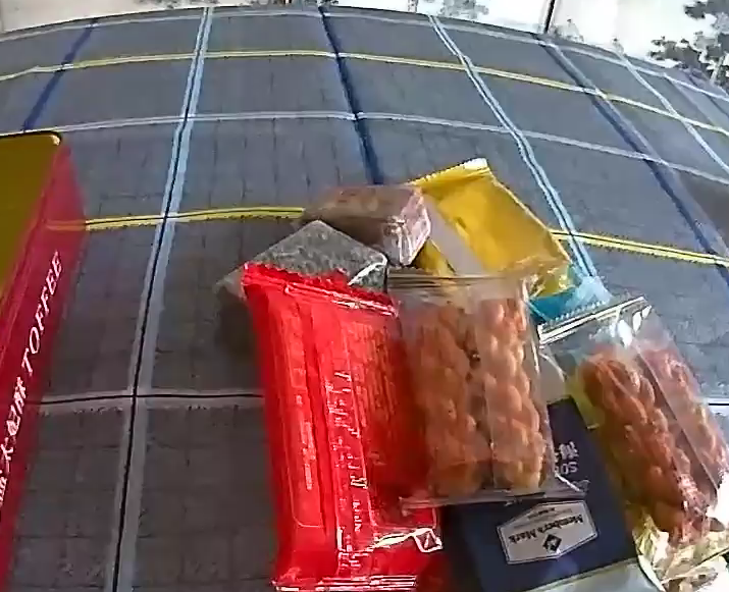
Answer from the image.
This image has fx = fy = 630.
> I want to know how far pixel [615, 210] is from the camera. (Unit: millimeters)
353 mm.
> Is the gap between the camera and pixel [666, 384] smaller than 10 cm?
Nope.
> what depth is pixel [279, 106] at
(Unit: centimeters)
38.3 cm.
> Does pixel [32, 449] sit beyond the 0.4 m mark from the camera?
Nope.
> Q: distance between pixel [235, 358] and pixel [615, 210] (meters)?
0.246 m.
